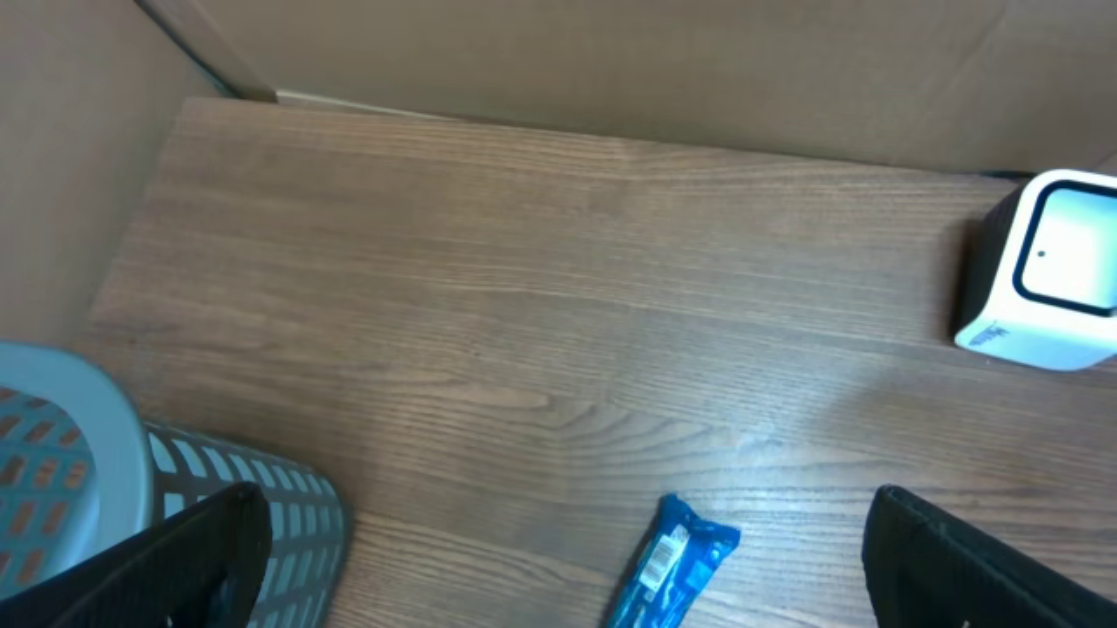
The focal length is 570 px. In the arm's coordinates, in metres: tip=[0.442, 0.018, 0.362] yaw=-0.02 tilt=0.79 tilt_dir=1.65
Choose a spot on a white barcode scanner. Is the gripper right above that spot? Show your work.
White barcode scanner: at (1037, 316)
Going straight down, the gripper lands at: (603, 510)
Error right in the picture ≈ 0.303 m
Error up in the picture ≈ 0.129 m
Picture right, in the arm's axes = (cos(yaw), sin(yaw)) = (cos(-0.02), sin(-0.02)) = (1.000, -0.020)
Picture up, in the arm's axes = (-sin(yaw), cos(yaw)) = (0.020, 1.000)
Move = error right * picture right + error up * picture up = 0.303 * (1.000, -0.020) + 0.129 * (0.020, 1.000) = (0.306, 0.123) m
Goal = tip + move = (0.442, 0.018) + (0.306, 0.123) = (0.748, 0.141) m
Length of the move = sqrt(0.306^2 + 0.123^2) = 0.330 m
Lined up (within 0.02 m)? 0.330 >= 0.02, so no
